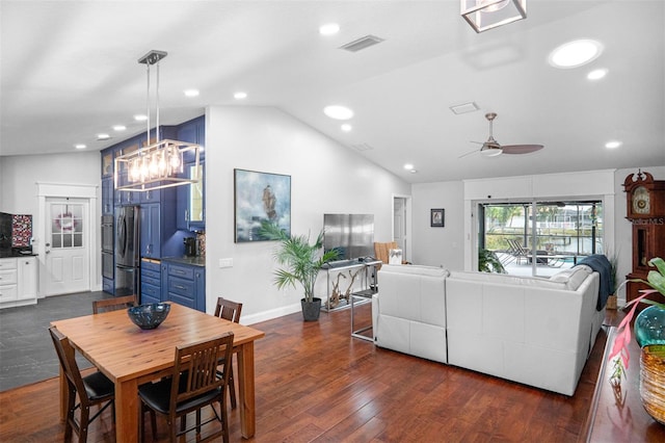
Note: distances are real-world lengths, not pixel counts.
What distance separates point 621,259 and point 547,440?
16.7 feet

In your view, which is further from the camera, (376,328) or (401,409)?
(376,328)

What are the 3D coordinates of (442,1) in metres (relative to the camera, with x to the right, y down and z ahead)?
(0.78, -1.57, 2.63)

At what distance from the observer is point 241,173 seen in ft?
16.5

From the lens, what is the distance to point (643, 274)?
5582mm

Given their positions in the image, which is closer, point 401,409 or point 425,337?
point 401,409

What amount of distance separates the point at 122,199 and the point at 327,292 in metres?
4.07

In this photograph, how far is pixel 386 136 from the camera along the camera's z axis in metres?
6.10

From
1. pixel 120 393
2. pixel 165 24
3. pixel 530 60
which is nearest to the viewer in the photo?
pixel 120 393

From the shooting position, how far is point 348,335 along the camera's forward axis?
4727 mm

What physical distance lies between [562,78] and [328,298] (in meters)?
4.31

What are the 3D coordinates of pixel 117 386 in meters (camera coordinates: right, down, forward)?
(-1.12, 0.86, 1.92)

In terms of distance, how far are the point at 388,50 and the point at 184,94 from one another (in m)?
2.24

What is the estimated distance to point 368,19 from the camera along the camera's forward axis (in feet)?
9.20

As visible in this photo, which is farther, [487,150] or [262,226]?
[262,226]

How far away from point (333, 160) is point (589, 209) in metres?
4.73

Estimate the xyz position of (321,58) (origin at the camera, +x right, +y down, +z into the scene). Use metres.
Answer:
(-0.11, -1.57, 3.55)

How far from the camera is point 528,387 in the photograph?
326cm

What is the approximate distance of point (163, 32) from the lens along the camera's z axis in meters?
2.49

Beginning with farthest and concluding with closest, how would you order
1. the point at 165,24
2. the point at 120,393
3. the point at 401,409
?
the point at 401,409 → the point at 165,24 → the point at 120,393

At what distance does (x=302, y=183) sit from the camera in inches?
235

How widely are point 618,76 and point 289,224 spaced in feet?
14.3

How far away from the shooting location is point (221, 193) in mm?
4867
